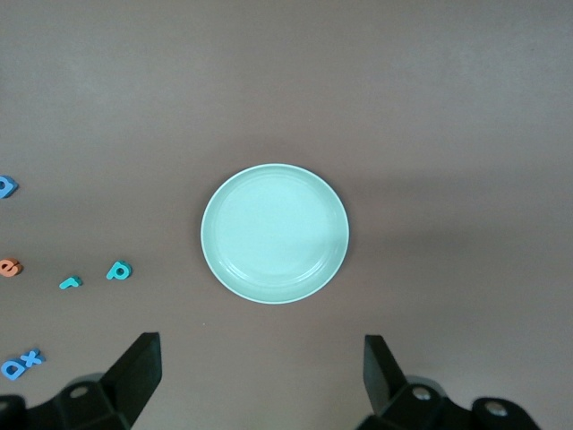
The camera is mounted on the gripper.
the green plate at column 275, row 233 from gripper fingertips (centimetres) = 32.9
